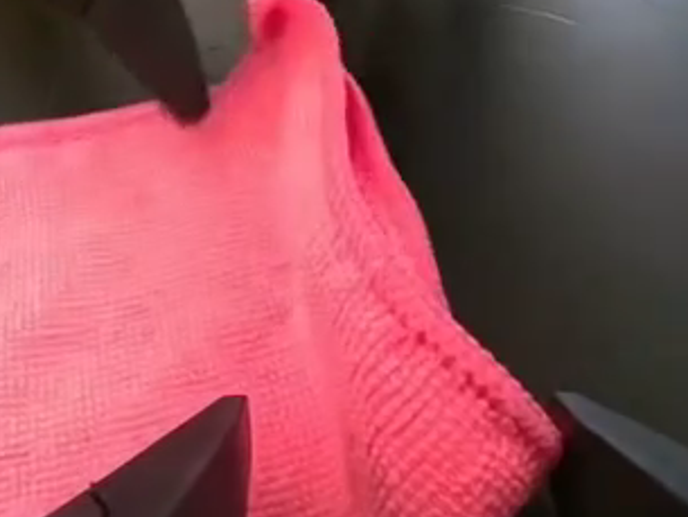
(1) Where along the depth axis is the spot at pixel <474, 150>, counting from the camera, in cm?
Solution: 17.8 cm
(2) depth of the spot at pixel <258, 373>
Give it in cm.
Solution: 13.3 cm
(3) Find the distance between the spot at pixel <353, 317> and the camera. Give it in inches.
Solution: 4.7 in
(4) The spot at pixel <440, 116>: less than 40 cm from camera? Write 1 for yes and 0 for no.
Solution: 1
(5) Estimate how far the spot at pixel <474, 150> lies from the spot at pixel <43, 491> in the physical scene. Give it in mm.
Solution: 119 mm
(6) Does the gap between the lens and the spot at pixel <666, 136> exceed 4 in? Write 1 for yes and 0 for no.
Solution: 1
